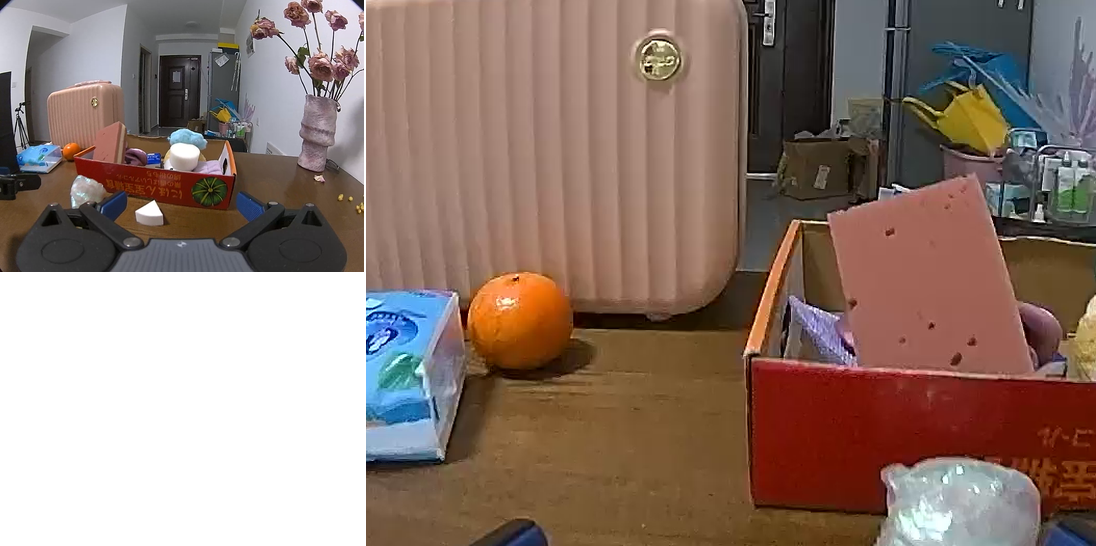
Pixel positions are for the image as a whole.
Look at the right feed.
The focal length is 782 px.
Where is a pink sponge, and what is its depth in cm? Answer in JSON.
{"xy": [928, 279], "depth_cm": 32.3}
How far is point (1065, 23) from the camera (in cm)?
243.7
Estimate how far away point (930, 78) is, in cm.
288.1
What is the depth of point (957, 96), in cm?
260.2
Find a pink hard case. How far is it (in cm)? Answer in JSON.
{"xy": [527, 129], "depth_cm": 45.9}
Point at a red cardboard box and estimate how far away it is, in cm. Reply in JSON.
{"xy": [1074, 445], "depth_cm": 30.4}
